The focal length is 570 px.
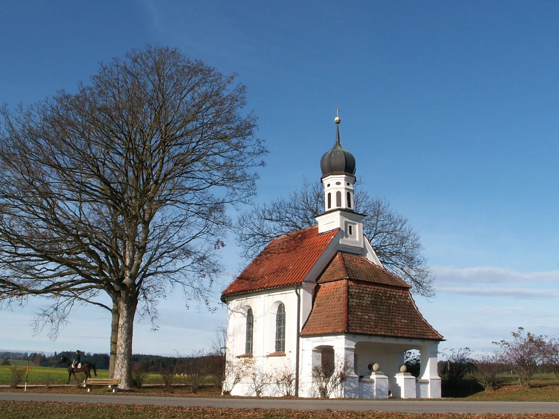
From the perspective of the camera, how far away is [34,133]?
76.5ft

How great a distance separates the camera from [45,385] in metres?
26.8

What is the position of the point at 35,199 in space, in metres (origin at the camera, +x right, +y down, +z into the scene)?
(-9.84, -0.39, 23.03)

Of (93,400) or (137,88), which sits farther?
(137,88)

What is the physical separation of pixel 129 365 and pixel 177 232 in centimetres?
605

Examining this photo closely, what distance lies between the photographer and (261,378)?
1066 inches

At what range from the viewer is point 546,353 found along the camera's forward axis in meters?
26.8

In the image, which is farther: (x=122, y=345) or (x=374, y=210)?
(x=374, y=210)

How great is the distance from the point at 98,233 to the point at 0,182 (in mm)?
4319

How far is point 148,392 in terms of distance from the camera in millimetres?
23331

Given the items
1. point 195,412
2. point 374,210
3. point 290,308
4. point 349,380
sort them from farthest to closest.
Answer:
point 374,210, point 290,308, point 349,380, point 195,412

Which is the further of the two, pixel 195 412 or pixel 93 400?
pixel 93 400

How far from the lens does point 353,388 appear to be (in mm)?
23008

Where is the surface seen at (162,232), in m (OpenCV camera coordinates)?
(-5.04, 0.99, 24.60)

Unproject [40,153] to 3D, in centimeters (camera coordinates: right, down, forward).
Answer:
(-983, -229, 2353)

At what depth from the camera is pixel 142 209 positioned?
83.0 feet

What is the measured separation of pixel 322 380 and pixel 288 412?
10175 mm

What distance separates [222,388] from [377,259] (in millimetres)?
10716

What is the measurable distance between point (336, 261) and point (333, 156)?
6.31 metres

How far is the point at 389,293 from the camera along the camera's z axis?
26.5 m

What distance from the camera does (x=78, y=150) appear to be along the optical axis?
2398cm

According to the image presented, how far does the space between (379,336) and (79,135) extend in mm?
15300

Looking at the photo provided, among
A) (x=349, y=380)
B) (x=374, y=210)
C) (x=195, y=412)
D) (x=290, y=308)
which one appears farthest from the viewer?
(x=374, y=210)
